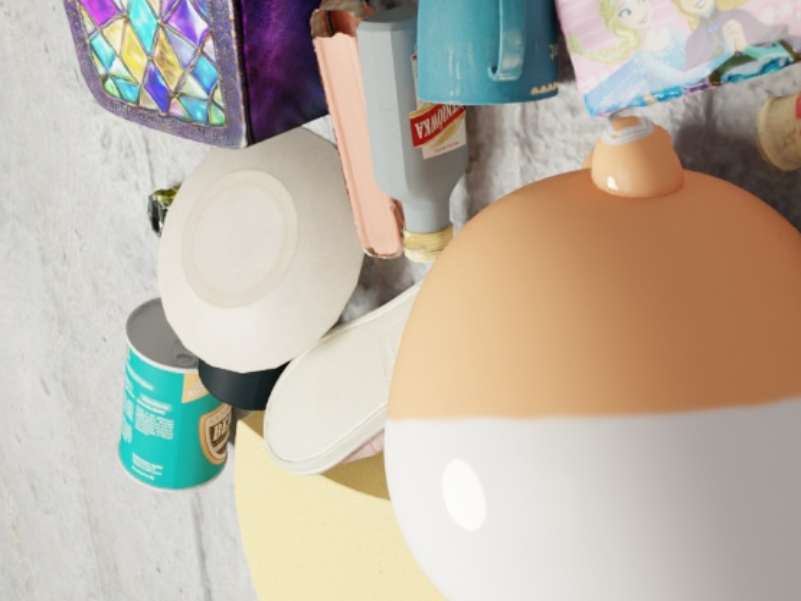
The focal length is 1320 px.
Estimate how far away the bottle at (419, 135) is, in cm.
85.8
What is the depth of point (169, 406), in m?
1.10
